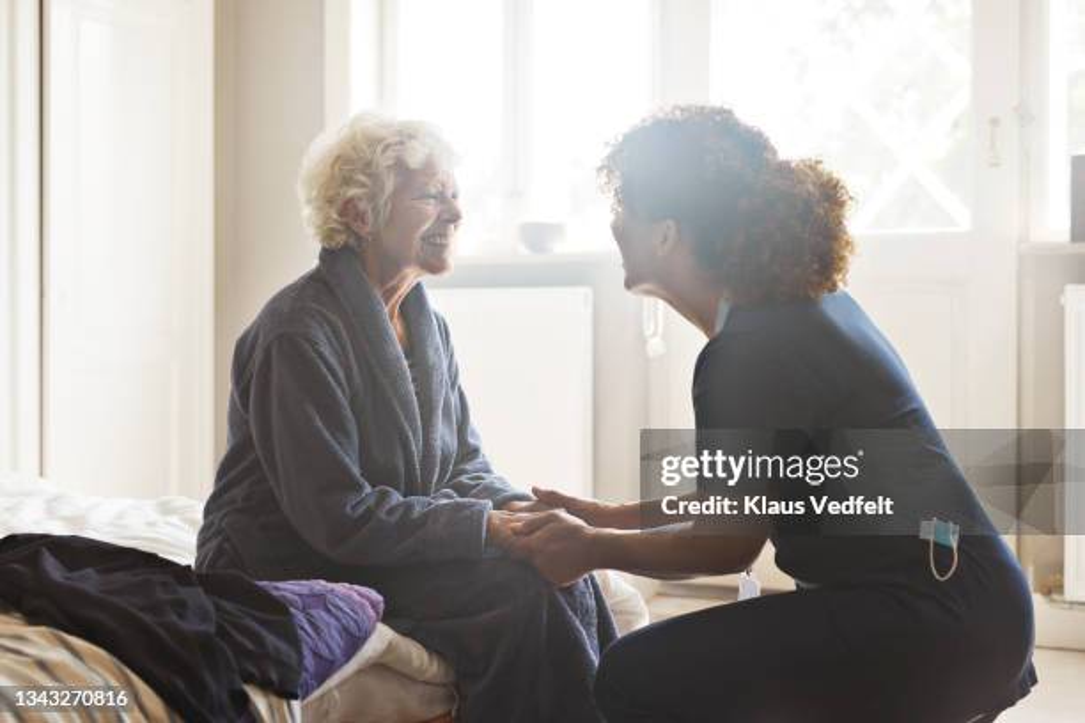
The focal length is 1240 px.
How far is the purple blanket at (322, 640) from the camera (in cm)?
152.1
